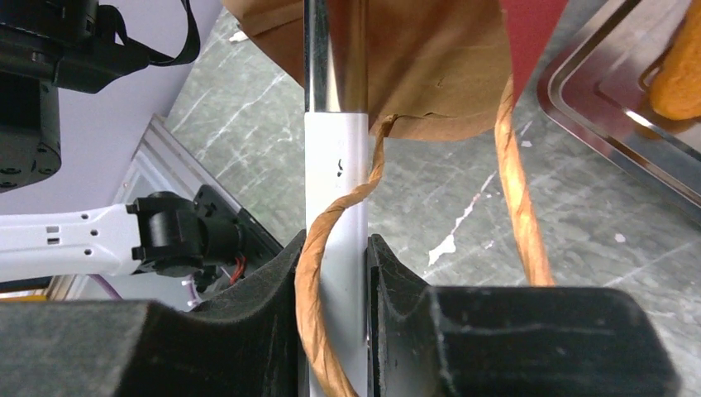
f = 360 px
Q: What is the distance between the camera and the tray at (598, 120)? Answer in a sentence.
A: Seen from the camera, the tray at (598, 120) lies at a depth of 31.5 cm.
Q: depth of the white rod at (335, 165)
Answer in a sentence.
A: Looking through the camera, the white rod at (335, 165) is about 11.6 cm away.
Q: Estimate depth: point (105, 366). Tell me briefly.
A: The depth of point (105, 366) is 3.1 cm.
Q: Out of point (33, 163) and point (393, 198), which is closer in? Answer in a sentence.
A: In the comparison between point (33, 163) and point (393, 198), the closer to the camera is point (33, 163).
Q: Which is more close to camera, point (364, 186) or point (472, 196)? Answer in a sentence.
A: Looking at point (364, 186) and point (472, 196), the camera sits closer to point (364, 186).
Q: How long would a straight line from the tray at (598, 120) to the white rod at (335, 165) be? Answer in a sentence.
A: A straight line from the tray at (598, 120) to the white rod at (335, 165) would be 30.3 cm long.
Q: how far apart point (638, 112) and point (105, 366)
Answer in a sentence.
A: A straight line from point (638, 112) to point (105, 366) would be 38.6 cm long.
